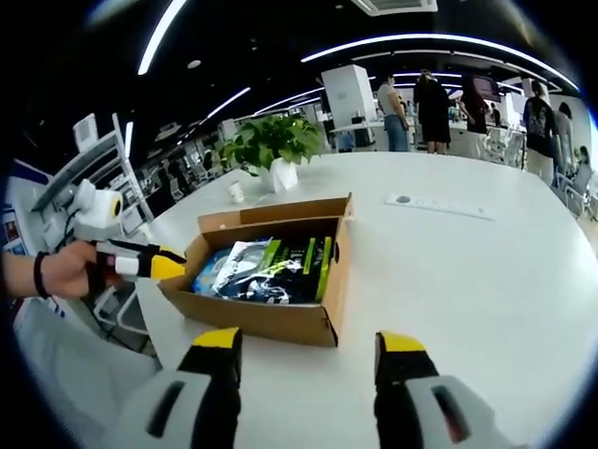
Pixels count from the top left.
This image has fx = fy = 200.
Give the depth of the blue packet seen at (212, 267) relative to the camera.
Its depth is about 35.9 cm.
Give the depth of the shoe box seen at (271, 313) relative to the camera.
Its depth is about 18.7 cm.
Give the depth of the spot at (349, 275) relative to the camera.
Its depth is about 30.3 cm.
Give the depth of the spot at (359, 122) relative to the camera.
Its depth is about 444.2 cm.
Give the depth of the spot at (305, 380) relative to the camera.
Its depth is about 18.1 cm.
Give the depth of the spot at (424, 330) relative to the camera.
Its depth is about 18.9 cm.
